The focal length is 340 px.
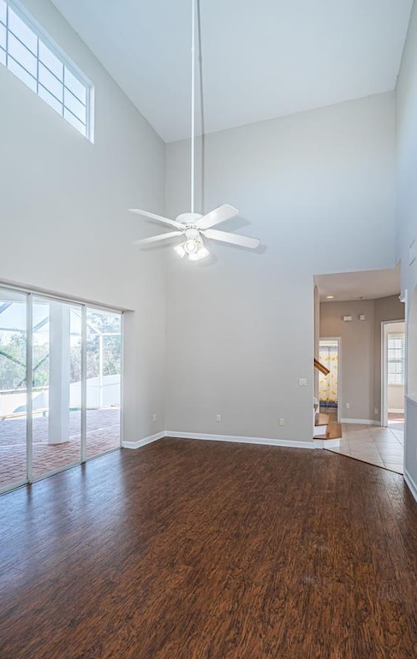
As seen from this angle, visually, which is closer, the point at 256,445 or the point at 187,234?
the point at 187,234

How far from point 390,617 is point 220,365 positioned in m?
4.97

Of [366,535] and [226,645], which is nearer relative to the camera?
[226,645]

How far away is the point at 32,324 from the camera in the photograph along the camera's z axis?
4.47m

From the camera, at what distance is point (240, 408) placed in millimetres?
6342

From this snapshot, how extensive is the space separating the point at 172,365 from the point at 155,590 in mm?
4953

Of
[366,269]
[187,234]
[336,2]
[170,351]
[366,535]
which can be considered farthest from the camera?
[170,351]

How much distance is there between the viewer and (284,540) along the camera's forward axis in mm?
2681

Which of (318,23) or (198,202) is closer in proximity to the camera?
(318,23)

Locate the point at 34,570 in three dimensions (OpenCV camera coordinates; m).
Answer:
(-1.26, 1.77, 2.38)

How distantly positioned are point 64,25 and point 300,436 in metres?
6.87

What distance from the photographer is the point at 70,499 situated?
3686 mm

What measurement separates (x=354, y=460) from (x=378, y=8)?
6.08 meters

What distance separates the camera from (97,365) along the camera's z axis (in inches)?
221

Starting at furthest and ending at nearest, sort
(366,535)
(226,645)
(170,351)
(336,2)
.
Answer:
(170,351)
(336,2)
(366,535)
(226,645)

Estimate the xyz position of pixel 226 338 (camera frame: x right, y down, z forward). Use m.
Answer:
(0.37, 0.22, 6.58)

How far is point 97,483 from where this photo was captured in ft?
13.7

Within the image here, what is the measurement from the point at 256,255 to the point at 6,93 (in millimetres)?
4042

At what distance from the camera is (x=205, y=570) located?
2302 millimetres

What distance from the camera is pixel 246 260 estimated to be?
21.6ft

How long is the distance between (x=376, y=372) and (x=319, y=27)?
6.59 metres

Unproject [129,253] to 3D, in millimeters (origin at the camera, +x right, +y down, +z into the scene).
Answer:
(-1304, -1225, 6082)

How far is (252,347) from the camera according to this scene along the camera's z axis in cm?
637
